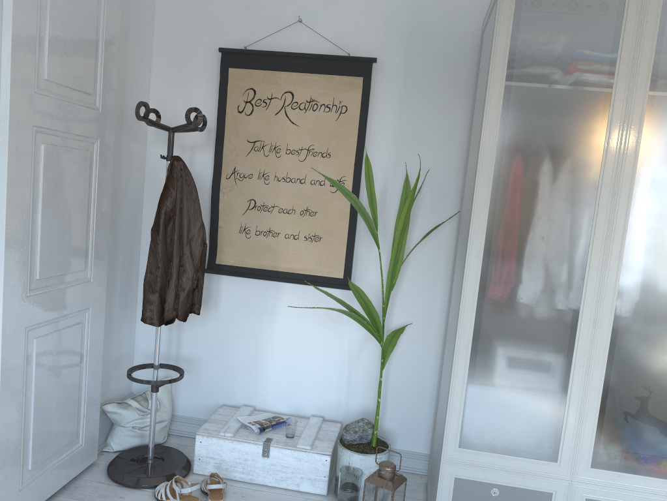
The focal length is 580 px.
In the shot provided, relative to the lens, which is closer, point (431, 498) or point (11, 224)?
point (11, 224)

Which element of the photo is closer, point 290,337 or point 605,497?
point 605,497

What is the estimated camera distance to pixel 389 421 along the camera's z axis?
9.75 feet

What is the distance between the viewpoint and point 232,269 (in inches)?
118

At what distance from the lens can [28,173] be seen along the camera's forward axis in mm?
2010

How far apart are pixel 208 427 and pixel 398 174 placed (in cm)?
152

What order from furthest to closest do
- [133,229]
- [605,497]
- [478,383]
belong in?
[478,383] → [133,229] → [605,497]

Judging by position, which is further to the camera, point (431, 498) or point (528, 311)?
point (528, 311)

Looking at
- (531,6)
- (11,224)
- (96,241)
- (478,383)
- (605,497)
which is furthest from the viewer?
(531,6)

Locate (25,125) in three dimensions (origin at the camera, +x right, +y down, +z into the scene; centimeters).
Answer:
(-105, -46, 196)

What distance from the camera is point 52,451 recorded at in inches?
92.0

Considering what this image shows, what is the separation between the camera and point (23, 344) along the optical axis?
2.08m

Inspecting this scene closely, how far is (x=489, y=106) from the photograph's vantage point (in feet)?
6.70

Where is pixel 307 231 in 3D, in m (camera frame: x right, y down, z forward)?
(-0.13, -0.15, 2.91)

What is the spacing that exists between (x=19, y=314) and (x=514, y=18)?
16.4 feet

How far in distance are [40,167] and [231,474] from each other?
1.56m

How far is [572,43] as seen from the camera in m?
4.81

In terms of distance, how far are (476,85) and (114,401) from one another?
7.50 feet

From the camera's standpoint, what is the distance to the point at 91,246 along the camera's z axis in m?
2.46

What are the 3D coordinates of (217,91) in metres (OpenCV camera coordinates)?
(-0.59, -0.86, 2.93)

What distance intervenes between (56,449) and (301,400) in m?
1.17

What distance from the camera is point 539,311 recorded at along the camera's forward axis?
164 inches

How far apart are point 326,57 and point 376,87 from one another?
282mm
